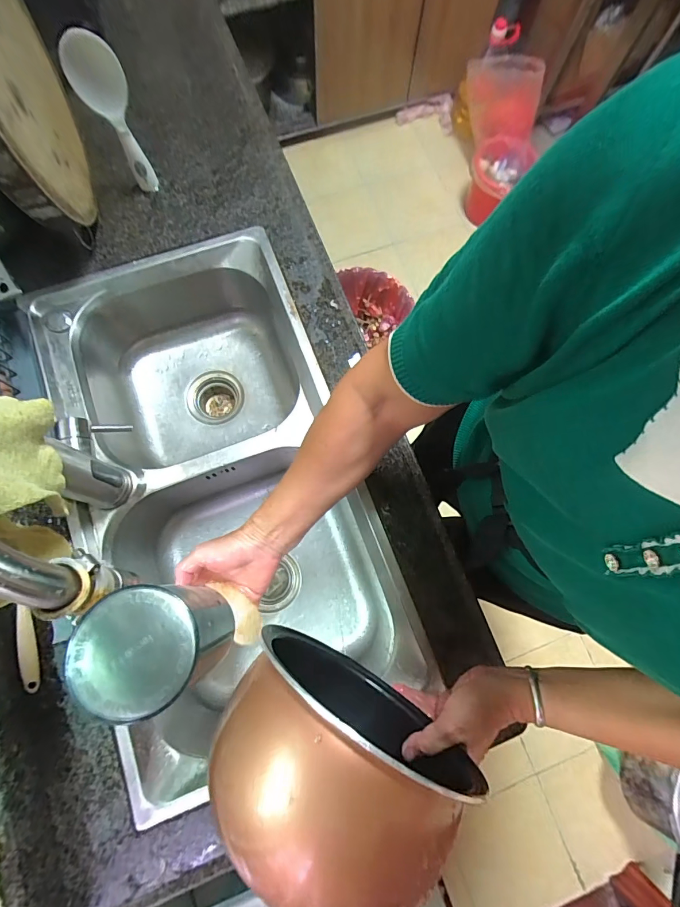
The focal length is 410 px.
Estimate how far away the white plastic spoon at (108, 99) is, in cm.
60.7
